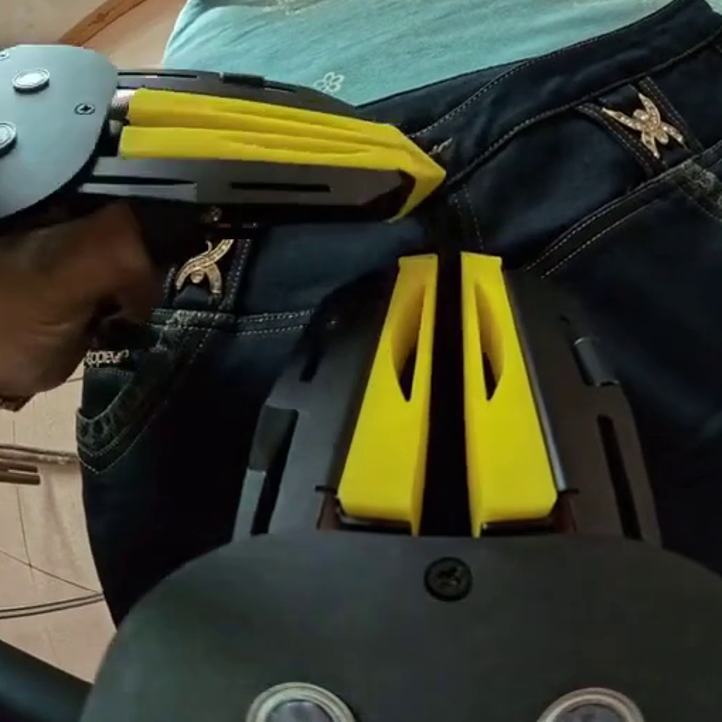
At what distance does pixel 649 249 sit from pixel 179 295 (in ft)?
0.857

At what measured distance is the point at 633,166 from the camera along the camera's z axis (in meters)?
0.153

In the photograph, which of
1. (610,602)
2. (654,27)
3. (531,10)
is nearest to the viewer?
(610,602)

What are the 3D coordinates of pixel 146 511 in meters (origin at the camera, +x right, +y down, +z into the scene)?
(-0.128, 0.092, 0.218)

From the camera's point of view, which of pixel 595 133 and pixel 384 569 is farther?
pixel 595 133

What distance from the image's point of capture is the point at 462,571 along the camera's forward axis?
5.3cm

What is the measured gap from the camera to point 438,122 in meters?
0.202

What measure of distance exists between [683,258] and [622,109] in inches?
3.77

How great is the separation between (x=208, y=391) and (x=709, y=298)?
0.848 ft

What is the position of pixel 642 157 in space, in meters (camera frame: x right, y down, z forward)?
(0.144, -0.102, 0.152)

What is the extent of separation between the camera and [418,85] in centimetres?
22.6

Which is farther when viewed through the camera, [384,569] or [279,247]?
[279,247]

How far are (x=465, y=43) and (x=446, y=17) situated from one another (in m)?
0.040

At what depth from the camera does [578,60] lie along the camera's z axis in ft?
0.544

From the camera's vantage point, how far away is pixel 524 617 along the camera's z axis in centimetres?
4.6

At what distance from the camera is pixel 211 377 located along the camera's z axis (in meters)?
0.215

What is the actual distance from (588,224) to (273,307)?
0.555 ft

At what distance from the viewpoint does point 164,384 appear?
0.730 ft

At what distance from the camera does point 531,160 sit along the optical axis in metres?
0.173

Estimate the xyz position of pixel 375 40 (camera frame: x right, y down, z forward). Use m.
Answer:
(0.000, -0.246, 0.246)

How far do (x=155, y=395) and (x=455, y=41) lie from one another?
0.312 meters

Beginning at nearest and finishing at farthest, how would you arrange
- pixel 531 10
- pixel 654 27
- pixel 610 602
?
pixel 610 602
pixel 654 27
pixel 531 10

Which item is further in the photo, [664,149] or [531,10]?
[531,10]
